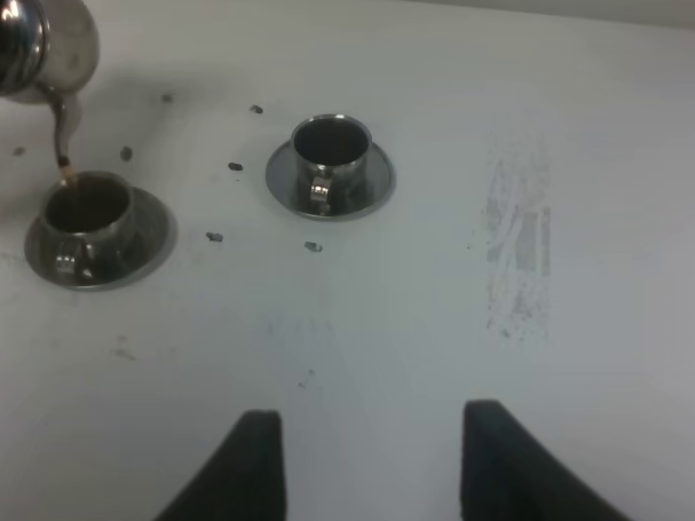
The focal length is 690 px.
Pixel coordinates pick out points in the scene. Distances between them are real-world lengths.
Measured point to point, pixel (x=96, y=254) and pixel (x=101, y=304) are 32 mm apart.
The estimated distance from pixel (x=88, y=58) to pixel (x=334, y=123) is 171 mm.
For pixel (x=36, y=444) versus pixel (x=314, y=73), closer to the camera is pixel (x=36, y=444).
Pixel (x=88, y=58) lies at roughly 425 mm from the camera.
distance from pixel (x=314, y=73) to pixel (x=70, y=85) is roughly 244 mm
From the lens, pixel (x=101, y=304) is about 445 mm away.
